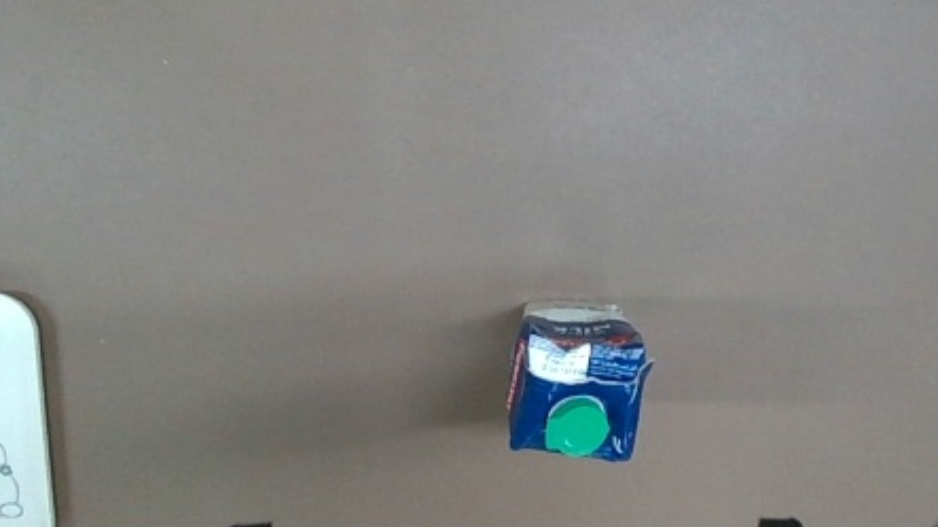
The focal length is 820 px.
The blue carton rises 208 millimetres from the table.
